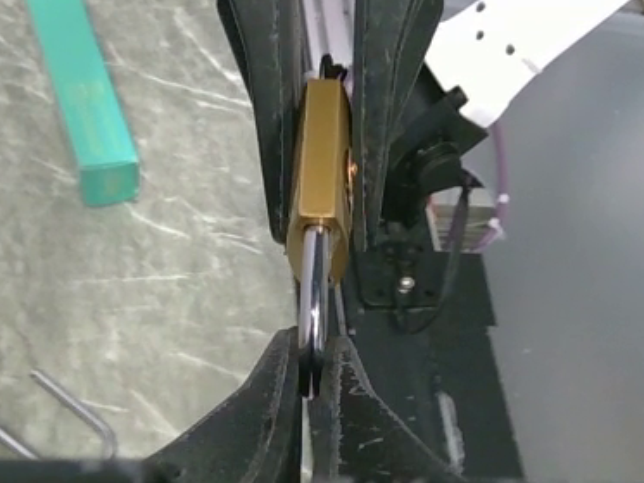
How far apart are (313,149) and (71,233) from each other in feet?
1.321

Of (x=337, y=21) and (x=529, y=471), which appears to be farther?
(x=337, y=21)

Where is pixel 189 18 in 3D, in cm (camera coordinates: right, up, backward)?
(-12.1, 20.4, -63.0)

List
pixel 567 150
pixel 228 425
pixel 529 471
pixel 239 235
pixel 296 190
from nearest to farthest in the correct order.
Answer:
pixel 228 425 → pixel 296 190 → pixel 529 471 → pixel 239 235 → pixel 567 150

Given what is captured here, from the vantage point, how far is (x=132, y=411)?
0.440 meters

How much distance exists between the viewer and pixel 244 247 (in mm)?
522

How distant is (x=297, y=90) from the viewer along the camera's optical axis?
0.146 metres

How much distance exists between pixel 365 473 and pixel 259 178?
49.2 cm

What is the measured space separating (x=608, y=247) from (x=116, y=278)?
42.7 centimetres

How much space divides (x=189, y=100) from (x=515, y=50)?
284mm

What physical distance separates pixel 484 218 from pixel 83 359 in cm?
33.8

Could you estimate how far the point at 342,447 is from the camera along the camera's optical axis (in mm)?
83

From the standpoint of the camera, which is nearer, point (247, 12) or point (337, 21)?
point (247, 12)

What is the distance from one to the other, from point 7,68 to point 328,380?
1.755ft

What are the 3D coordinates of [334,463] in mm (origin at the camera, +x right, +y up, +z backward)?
(1, -26, -78)

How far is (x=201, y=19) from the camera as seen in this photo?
63.3 cm

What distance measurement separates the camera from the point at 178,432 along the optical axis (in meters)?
0.440

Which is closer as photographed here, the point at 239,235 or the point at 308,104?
the point at 308,104

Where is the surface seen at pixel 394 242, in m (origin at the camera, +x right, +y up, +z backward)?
(0.058, -0.001, -0.539)

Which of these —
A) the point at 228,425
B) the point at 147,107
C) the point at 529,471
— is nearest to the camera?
the point at 228,425

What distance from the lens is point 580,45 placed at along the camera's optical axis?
2.456 feet

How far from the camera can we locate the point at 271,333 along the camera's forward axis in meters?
0.490

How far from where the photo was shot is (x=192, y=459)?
0.261 ft
